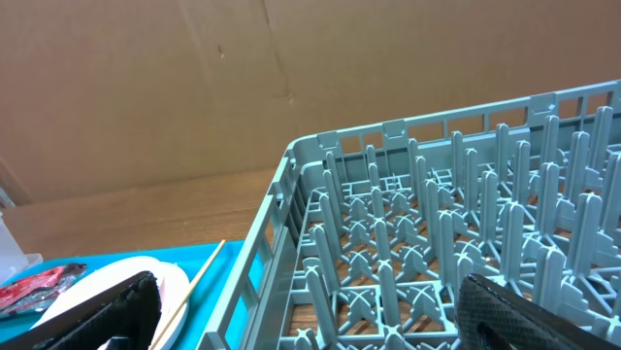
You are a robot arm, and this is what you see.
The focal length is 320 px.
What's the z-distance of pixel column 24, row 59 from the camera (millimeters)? 633
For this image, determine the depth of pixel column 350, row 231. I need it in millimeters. 368
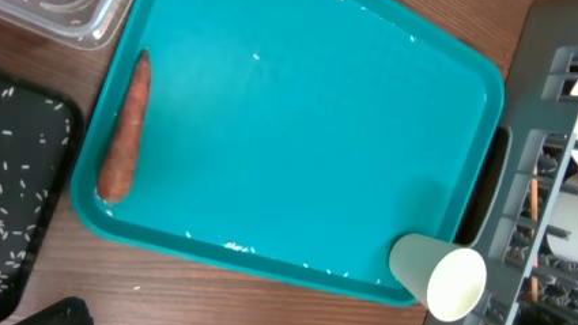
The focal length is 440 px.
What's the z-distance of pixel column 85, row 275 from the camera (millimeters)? 391
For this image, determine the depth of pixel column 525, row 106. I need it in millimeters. 502
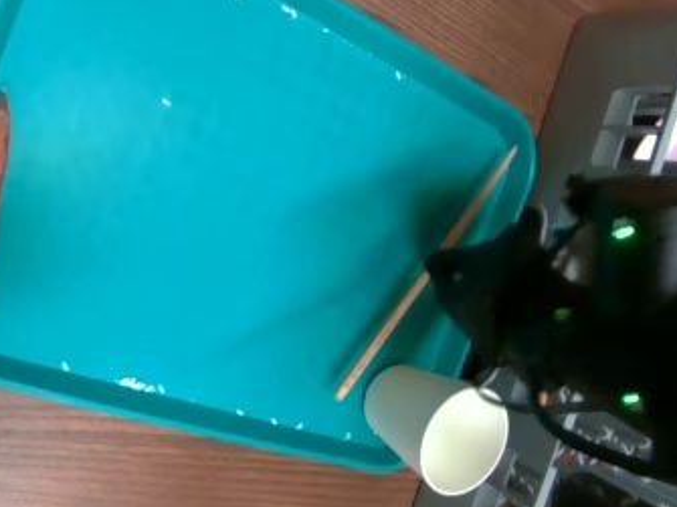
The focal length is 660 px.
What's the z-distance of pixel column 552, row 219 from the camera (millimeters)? 545
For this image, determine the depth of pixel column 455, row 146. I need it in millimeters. 526
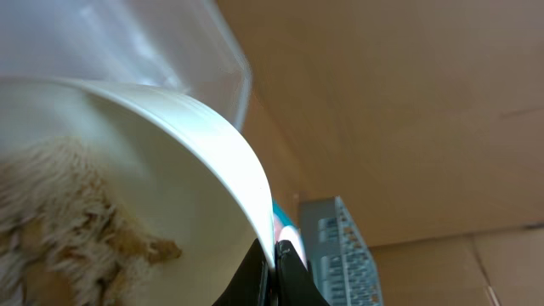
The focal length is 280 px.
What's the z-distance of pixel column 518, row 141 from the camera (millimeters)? 715
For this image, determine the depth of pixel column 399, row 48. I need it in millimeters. 574
